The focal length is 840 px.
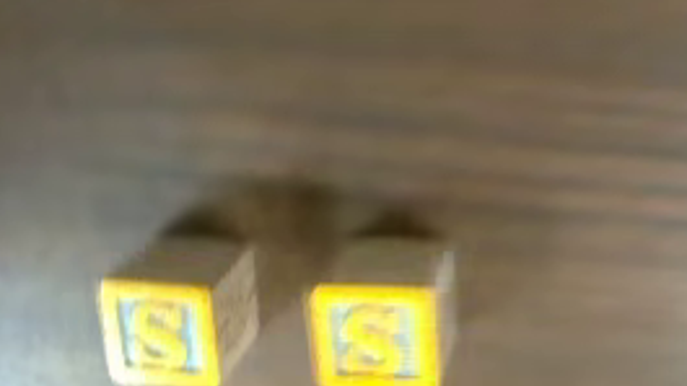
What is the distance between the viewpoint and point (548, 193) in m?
0.218

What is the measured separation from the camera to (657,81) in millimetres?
200

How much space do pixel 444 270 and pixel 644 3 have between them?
0.273 feet

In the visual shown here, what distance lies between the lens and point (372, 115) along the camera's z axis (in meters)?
0.224

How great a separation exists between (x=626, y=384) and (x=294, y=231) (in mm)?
104

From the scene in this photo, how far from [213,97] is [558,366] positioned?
122 millimetres

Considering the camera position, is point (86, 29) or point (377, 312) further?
point (86, 29)

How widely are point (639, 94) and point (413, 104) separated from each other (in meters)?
0.058

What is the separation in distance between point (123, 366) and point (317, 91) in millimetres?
90

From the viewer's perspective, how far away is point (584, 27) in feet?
0.659

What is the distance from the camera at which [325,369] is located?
0.217 metres

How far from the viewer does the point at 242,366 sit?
26.3 centimetres

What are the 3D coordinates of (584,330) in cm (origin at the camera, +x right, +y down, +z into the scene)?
(6.8, 3.9, 22.9)

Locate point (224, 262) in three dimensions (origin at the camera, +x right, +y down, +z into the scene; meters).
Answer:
(-0.031, 0.019, 0.232)

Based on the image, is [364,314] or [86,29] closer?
[364,314]

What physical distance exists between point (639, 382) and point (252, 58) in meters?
0.140

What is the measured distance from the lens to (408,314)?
206 millimetres

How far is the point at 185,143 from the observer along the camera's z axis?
24.1 centimetres

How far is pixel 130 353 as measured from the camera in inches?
9.16

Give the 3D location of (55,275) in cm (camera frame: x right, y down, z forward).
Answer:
(-8.5, 2.5, 26.9)

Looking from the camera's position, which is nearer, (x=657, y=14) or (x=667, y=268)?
(x=657, y=14)

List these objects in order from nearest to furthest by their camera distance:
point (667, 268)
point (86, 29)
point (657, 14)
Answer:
point (657, 14)
point (667, 268)
point (86, 29)

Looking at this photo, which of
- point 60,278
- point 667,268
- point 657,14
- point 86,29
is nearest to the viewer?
point 657,14
